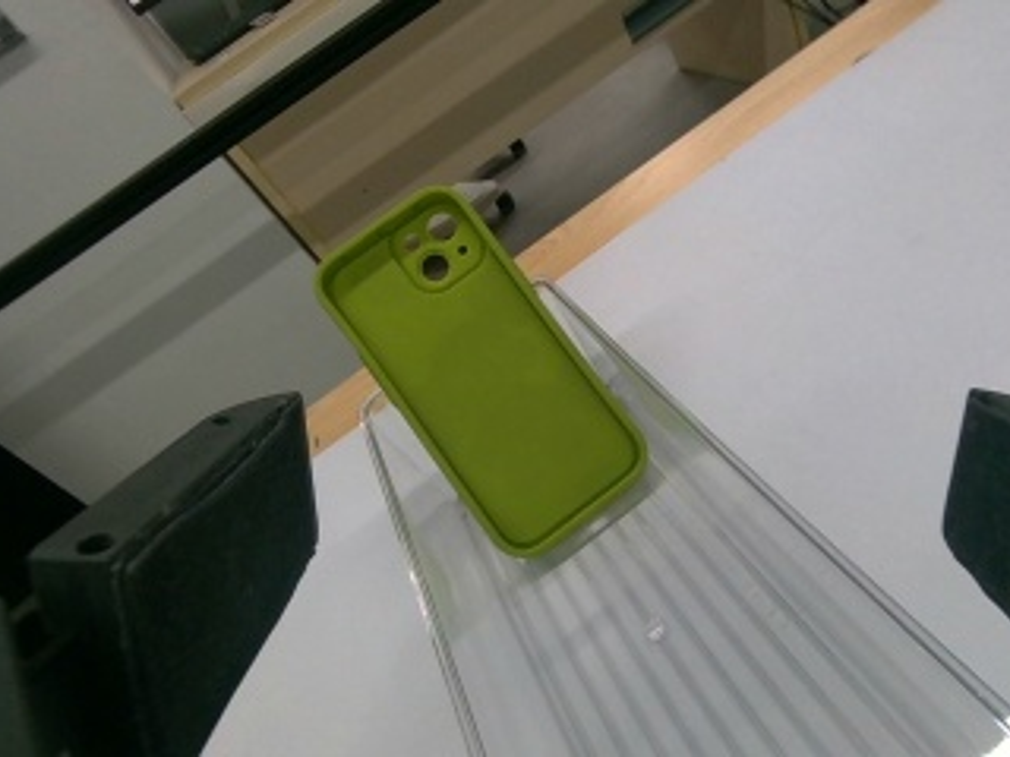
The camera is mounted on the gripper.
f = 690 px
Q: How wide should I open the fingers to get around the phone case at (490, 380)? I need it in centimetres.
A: 7.4cm
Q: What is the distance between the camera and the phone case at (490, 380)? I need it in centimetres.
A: 29.3cm
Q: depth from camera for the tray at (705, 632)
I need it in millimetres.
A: 235mm
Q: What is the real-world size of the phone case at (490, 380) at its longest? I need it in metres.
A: 0.155m
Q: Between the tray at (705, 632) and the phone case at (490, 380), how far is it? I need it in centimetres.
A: 13.1cm
